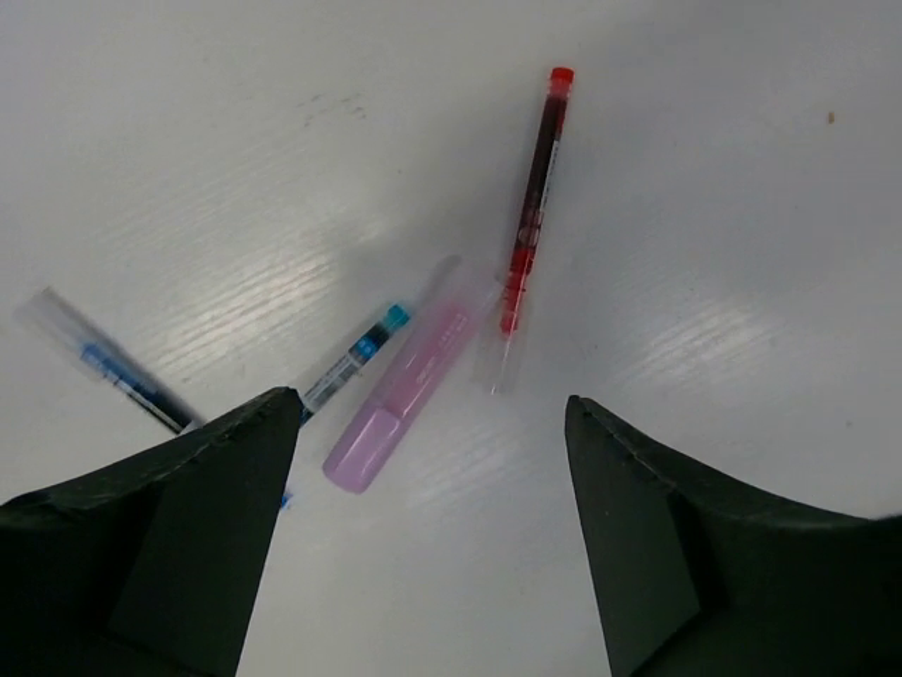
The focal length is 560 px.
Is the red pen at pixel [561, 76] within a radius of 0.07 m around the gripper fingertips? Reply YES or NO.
NO
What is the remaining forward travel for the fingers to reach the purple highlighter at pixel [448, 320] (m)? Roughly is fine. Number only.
0.08
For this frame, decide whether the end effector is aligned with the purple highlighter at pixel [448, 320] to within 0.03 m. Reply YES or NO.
NO
